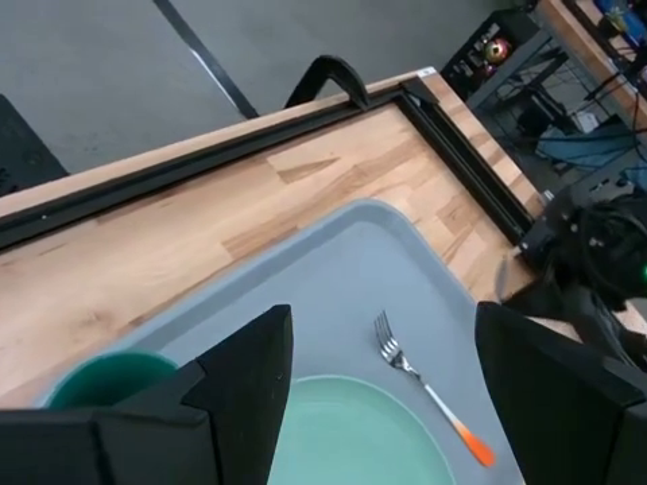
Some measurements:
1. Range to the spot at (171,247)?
0.416 meters.
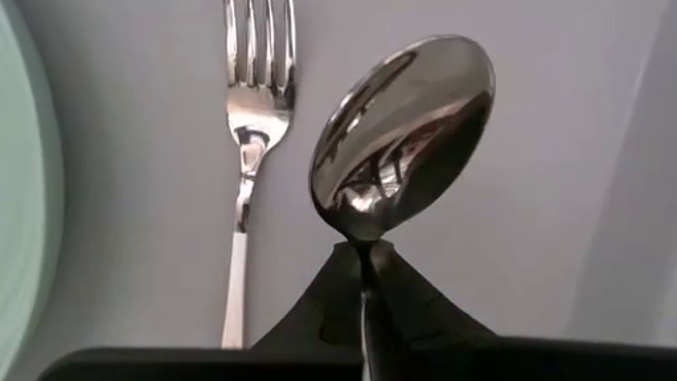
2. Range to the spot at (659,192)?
0.136 meters.
